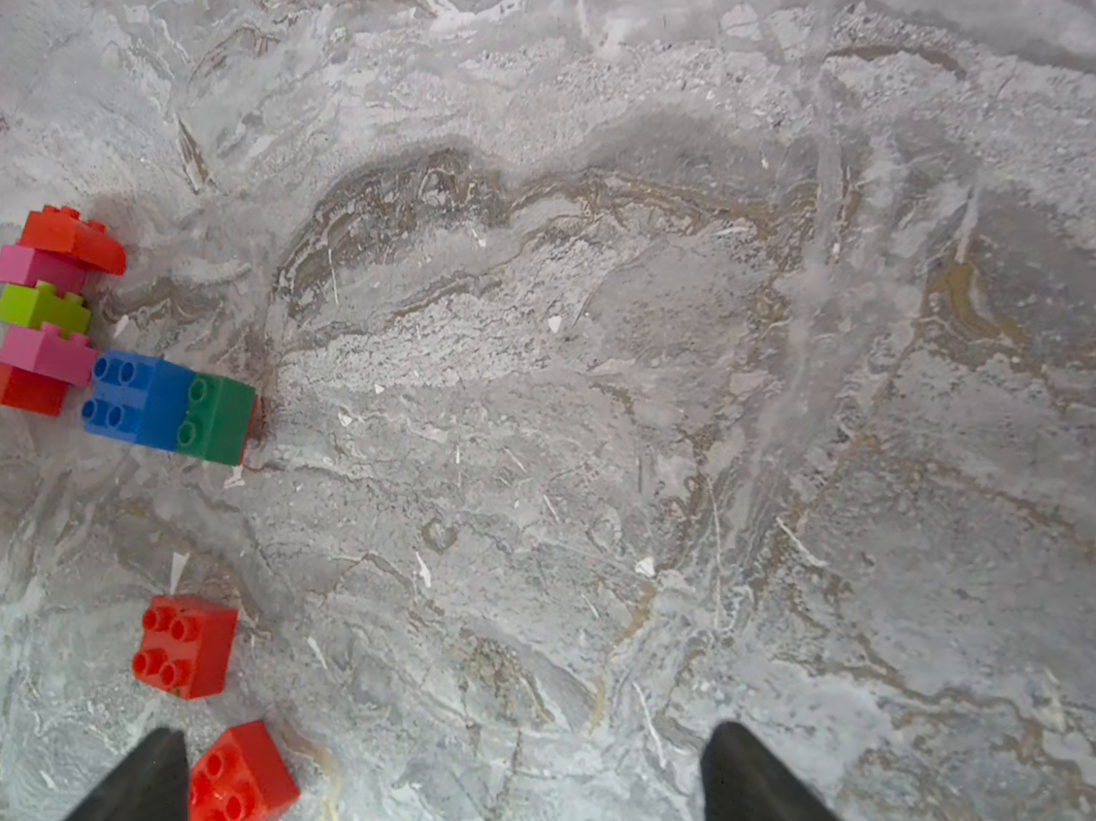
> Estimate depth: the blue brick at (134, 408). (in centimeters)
approx. 25.2 cm
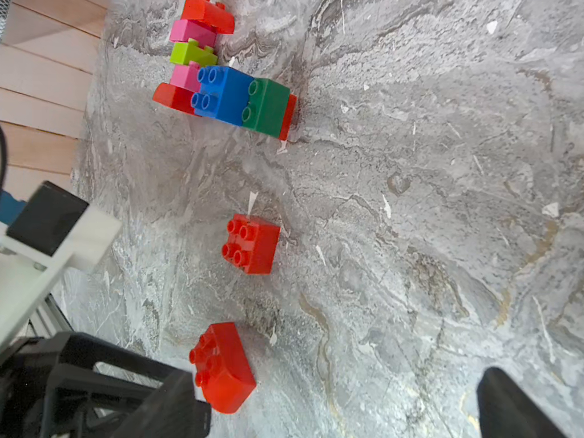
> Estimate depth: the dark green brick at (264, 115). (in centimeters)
approx. 24.9 cm
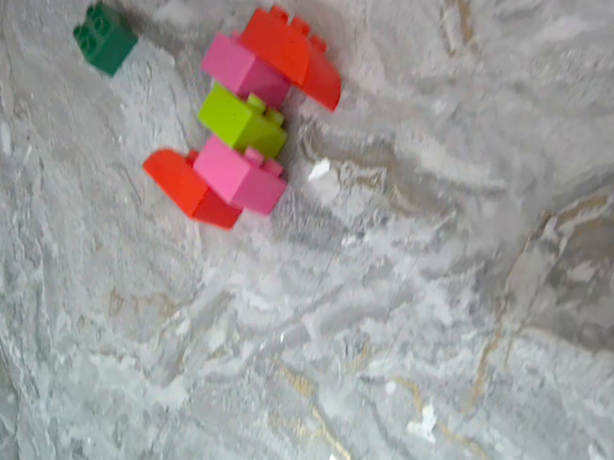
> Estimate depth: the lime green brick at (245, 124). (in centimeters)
approx. 22.5 cm
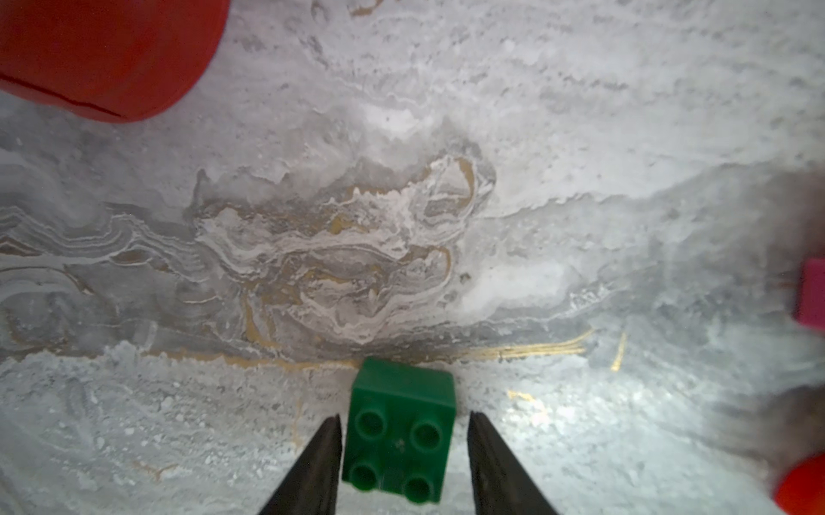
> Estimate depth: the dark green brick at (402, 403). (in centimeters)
approx. 8.3 cm
